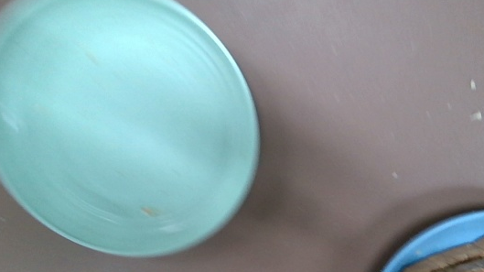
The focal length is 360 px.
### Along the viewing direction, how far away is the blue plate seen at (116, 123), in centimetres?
27.1

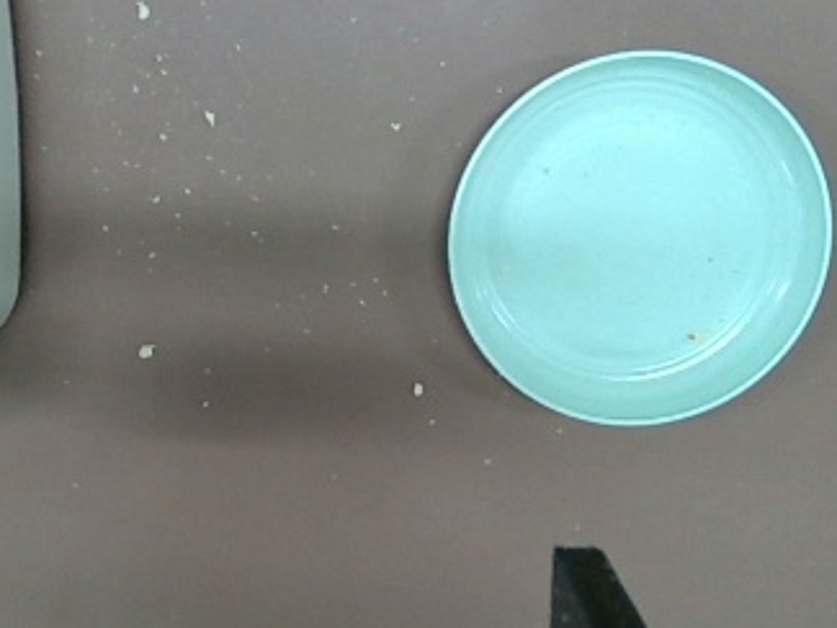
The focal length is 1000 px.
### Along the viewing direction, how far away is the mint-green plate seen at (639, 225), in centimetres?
53.2

